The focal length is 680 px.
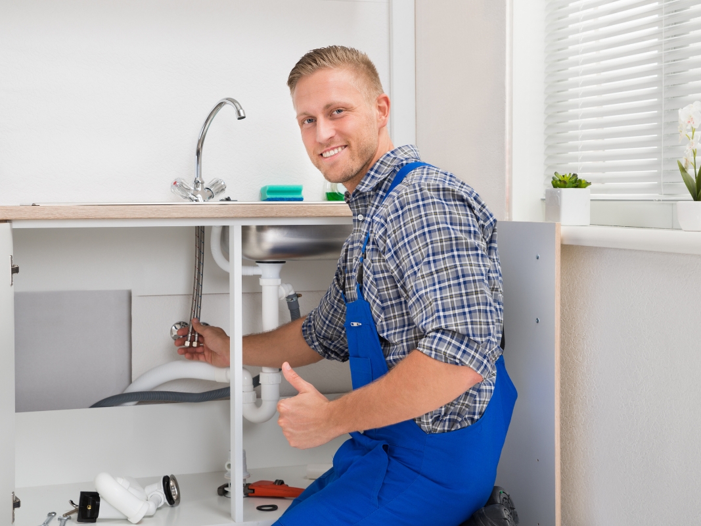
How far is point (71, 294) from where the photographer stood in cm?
215

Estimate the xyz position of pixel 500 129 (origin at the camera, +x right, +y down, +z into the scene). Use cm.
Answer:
(39, -34, 175)

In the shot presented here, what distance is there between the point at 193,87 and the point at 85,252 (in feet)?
2.08

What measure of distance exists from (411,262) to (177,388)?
133cm

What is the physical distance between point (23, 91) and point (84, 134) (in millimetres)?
216

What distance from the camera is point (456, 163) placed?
2.02 m

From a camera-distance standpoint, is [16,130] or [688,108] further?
[16,130]

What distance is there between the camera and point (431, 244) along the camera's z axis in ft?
3.85

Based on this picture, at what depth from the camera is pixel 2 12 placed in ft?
6.72

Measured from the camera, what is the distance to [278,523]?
141cm

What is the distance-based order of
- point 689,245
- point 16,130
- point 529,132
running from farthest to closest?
point 16,130, point 529,132, point 689,245

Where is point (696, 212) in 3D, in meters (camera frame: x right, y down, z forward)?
(0.60, -0.09, 1.18)

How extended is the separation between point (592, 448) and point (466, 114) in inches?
38.7

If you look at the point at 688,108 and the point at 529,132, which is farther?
the point at 529,132

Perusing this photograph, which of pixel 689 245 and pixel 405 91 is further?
pixel 405 91

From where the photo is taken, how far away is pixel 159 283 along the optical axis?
221 cm

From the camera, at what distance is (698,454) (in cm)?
112

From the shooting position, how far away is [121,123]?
2.14m

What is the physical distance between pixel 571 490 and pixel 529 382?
0.25 m

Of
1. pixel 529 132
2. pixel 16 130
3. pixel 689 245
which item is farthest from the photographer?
pixel 16 130

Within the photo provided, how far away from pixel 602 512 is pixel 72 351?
1.62 meters

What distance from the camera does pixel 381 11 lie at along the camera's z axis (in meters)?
2.36

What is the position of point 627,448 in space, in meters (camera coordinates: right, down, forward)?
(0.53, 0.35, 1.30)
